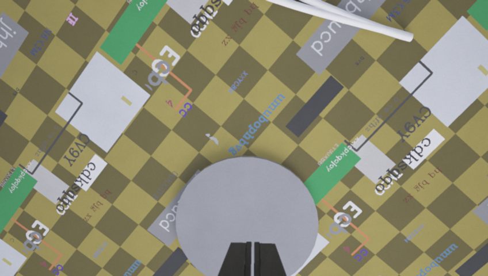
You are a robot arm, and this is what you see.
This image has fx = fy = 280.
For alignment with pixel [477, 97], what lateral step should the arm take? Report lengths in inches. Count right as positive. 5.5
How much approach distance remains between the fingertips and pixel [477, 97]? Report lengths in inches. 3.4
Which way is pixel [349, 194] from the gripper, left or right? right
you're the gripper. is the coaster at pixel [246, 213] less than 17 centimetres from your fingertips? yes
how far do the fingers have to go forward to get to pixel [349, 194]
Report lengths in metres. 0.088
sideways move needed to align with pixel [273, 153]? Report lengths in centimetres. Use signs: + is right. 1.3
